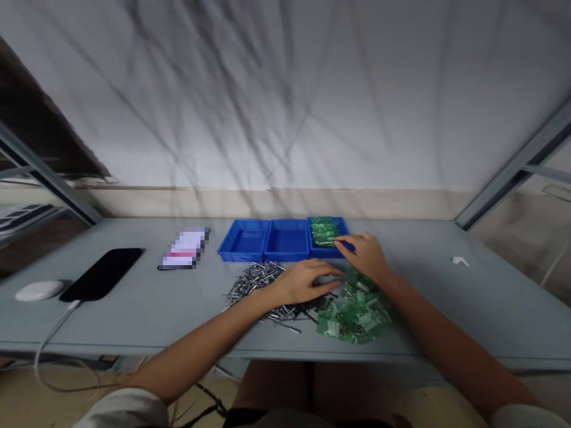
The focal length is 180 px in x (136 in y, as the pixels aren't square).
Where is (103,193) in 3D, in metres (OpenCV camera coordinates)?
(-0.556, -0.083, 0.557)

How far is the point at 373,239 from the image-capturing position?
361 mm

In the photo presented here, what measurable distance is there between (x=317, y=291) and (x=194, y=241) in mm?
347

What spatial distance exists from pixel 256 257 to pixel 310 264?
154 millimetres

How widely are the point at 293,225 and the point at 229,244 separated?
17.1 centimetres

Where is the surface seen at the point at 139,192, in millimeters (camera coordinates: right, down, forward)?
(-434, -84, 542)

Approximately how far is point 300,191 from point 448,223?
460 millimetres

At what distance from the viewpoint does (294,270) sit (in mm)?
309

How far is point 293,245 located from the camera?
437mm

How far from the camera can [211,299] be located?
0.348 meters

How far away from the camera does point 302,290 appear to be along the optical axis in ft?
0.947

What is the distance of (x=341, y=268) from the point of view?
0.391 meters

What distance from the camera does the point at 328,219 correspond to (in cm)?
48.4

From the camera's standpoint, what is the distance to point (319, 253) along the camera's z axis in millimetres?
411

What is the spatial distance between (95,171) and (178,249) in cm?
37.8

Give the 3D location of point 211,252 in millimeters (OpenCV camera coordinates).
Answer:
(-178, 122, 448)

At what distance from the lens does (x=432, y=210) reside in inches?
20.88

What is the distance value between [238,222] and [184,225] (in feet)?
0.604
